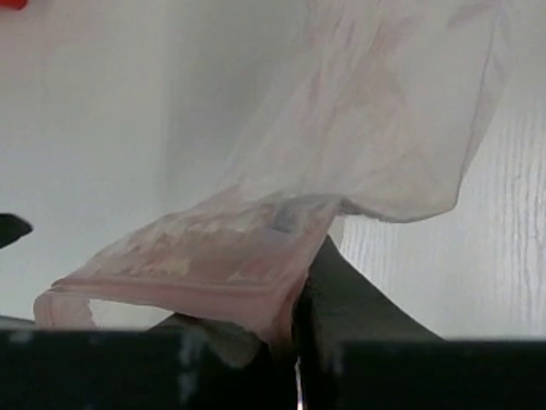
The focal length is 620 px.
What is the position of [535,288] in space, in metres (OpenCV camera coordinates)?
(0.182, 0.057, 0.419)

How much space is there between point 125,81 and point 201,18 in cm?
7.7

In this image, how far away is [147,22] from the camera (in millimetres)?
454

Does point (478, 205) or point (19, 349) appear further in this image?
point (478, 205)

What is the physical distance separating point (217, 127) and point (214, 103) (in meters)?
0.018

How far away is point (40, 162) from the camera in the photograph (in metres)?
0.486

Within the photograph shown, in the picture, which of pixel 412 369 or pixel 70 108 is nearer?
pixel 412 369

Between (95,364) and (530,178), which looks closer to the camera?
(95,364)

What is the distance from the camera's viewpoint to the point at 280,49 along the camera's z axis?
0.435 metres

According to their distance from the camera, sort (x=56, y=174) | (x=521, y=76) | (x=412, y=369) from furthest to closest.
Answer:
(x=56, y=174)
(x=521, y=76)
(x=412, y=369)

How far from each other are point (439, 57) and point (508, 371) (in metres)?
0.400

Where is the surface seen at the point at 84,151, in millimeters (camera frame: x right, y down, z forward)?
(-149, -45, 477)

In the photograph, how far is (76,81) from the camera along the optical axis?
1.545 feet

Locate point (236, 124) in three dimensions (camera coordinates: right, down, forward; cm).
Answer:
(-2.8, -6.3, 44.9)

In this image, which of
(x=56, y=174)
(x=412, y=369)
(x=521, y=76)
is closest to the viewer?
(x=412, y=369)

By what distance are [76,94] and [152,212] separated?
0.363ft

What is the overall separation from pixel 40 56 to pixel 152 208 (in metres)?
0.150

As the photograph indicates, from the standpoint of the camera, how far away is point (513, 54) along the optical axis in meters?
0.400

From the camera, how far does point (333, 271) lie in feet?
0.384

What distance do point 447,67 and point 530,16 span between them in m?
0.065

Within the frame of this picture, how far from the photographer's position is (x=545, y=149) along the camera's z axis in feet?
1.332

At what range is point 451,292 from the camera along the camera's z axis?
1.414 ft

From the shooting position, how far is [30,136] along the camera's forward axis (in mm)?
485
